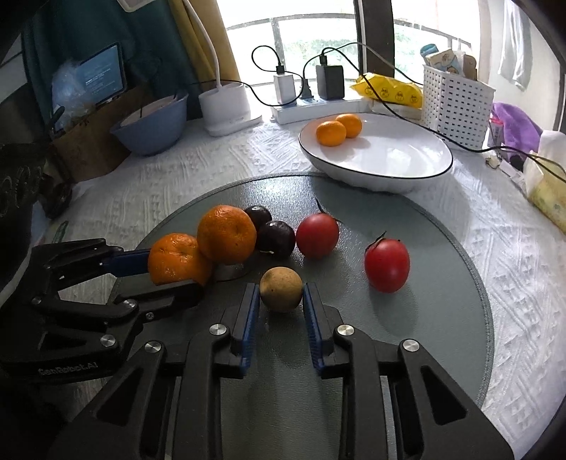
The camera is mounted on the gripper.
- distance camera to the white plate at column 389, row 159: 8.4 in
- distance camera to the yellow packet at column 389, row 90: 11.5 in
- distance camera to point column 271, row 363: 4.3 in
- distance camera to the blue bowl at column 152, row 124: 11.0 in
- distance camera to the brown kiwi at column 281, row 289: 4.4 in
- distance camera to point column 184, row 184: 9.9 in
